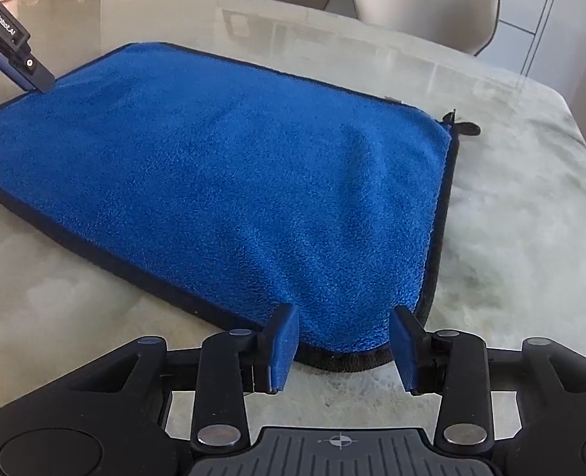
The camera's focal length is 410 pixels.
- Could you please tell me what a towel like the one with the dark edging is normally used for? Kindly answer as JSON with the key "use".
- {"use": "drying or wiping things"}
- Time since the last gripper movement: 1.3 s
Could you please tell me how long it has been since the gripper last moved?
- It has been 1.3 s since the gripper last moved.
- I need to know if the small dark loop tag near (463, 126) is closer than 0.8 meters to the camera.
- Yes
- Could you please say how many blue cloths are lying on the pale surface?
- Just one
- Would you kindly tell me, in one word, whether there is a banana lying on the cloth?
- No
